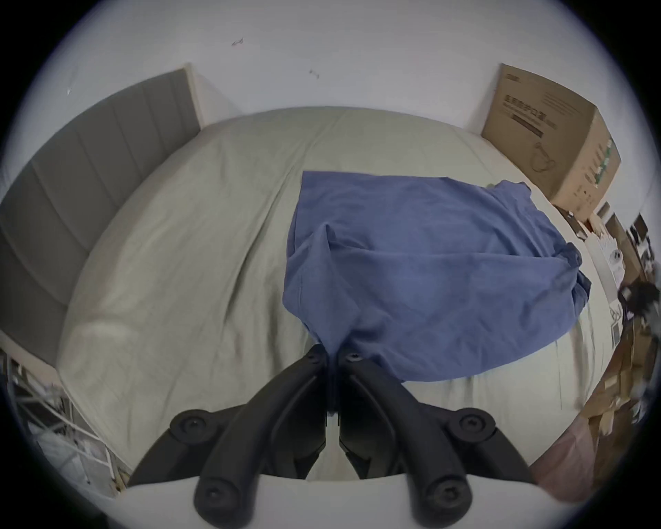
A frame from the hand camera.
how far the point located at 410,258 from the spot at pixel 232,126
Around 82.3 cm

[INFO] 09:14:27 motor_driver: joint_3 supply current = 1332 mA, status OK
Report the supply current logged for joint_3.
The supply current logged for joint_3 is 1332 mA.

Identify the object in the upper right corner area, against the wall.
A brown cardboard box

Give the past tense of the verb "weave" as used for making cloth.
The past tense of "weave" is "wove".

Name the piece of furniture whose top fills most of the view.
A bed with a pale sheet

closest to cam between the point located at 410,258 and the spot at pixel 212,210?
The point located at 410,258

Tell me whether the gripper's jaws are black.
Yes, the gripper's jaws are black.

